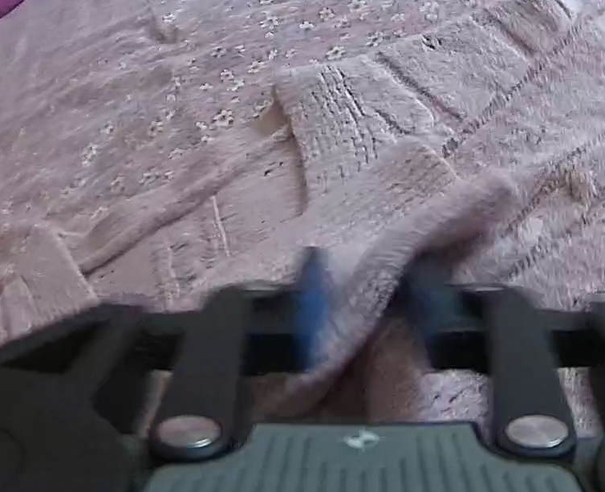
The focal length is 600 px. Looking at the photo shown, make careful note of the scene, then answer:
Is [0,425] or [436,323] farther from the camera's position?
[436,323]

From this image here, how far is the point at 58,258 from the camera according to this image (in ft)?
0.919

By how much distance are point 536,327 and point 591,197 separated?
0.107 metres

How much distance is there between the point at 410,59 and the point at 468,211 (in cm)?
11.9

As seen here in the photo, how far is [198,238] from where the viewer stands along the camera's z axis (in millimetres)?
249

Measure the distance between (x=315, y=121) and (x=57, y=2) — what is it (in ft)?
2.188

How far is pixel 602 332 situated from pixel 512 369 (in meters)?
0.020

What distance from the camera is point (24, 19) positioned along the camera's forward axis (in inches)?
30.80

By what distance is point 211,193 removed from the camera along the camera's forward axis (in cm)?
26.3

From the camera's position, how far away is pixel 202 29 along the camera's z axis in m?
0.418

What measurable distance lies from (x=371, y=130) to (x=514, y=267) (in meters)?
0.093

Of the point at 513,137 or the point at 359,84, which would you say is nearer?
the point at 513,137

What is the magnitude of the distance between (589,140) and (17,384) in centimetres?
18.6

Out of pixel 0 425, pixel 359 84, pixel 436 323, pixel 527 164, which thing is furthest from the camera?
pixel 359 84

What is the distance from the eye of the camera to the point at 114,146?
34.5 cm

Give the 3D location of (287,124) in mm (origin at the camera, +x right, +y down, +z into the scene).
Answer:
(-7, -55, 268)

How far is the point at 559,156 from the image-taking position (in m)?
0.190

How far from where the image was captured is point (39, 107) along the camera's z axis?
1.519ft

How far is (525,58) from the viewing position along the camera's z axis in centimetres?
22.4

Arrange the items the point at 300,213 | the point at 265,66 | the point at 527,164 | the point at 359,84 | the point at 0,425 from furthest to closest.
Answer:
the point at 265,66
the point at 359,84
the point at 300,213
the point at 527,164
the point at 0,425

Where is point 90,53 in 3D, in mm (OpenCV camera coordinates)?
(-195, -165, 495)

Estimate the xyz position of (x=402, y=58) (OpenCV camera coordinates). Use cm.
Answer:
(4.5, -8.4, 25.6)

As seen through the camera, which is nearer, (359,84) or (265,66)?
(359,84)
